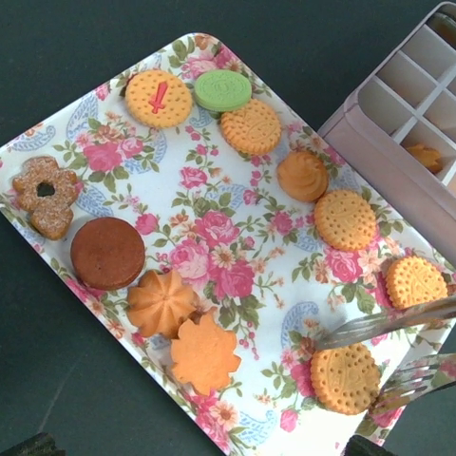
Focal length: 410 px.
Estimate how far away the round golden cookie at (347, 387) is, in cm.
24.7
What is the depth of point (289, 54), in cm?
36.5
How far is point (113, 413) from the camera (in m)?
0.24
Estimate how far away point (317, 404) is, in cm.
26.4
